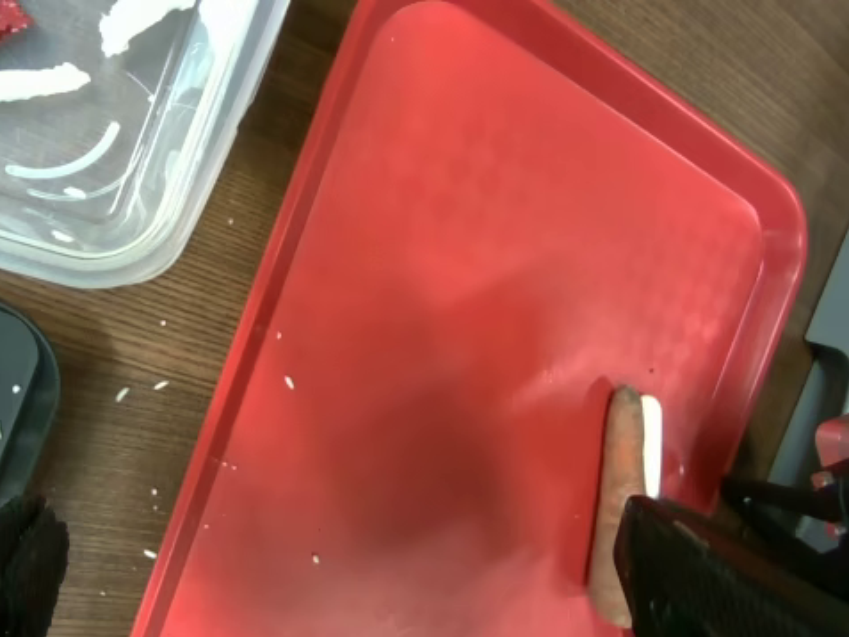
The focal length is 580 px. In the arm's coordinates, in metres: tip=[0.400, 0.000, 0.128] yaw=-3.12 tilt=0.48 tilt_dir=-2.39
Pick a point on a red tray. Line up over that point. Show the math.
Red tray: pixel (287, 378)
Going straight down, the gripper lands at: (205, 360)
Offset right in the image ≈ 0.033 m
Offset up in the image ≈ -0.009 m
Image right, in the arm's axes = (cos(yaw), sin(yaw)) = (cos(-3.12), sin(-3.12)) = (-1.000, -0.022)
Image up, in the arm's axes = (-sin(yaw), cos(yaw)) = (0.022, -1.000)
Move = offset right × image right + offset up × image up = 0.033 × (-1.000, -0.022) + (-0.009) × (0.022, -1.000) = (-0.033, 0.008) m
Goal = tip + move = (0.400, 0.000) + (-0.033, 0.008) = (0.367, 0.008) m
Distance to move = √((-0.033)² + 0.008²) = 0.034 m
Lined up to begin with (within 0.02 m)? 0.034 ≥ 0.02, so no
